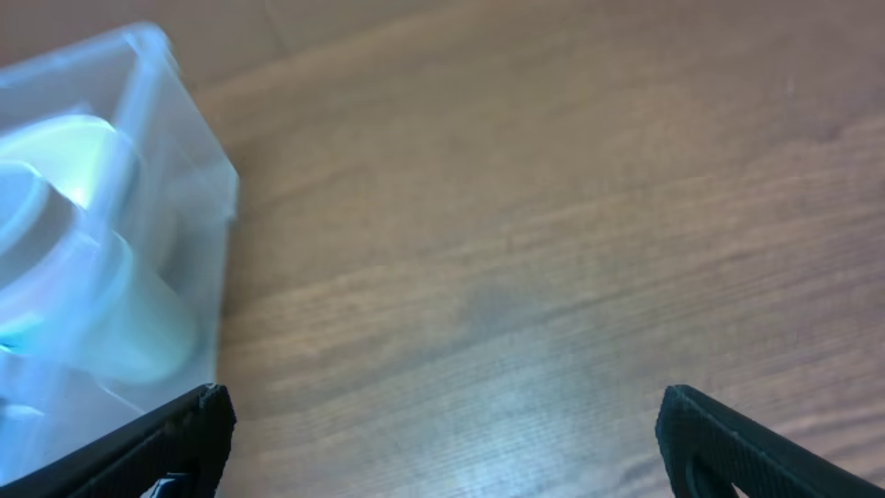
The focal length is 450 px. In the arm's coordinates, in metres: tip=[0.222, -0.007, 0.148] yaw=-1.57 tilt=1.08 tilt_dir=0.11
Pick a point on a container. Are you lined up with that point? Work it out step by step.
Container: at (118, 174)
Spot straight below the gripper: below the image
Offset right in the image ≈ -0.185 m
Offset up in the image ≈ 0.145 m
Image right, in the arm's axes = (cos(yaw), sin(yaw)) = (cos(-1.57), sin(-1.57)) = (0.001, -1.000)
Image up, in the arm's axes = (-sin(yaw), cos(yaw)) = (1.000, 0.001)
Move = offset right × image right + offset up × image up = -0.185 × (0.001, -1.000) + 0.145 × (1.000, 0.001) = (0.145, 0.185) m
Target = tip + move = (0.222, -0.007) + (0.145, 0.185) = (0.367, 0.178) m
Distance to move = √(0.145² + 0.185²) = 0.235 m
Lined up (within 0.02 m)? 0.235 ≥ 0.02, so no
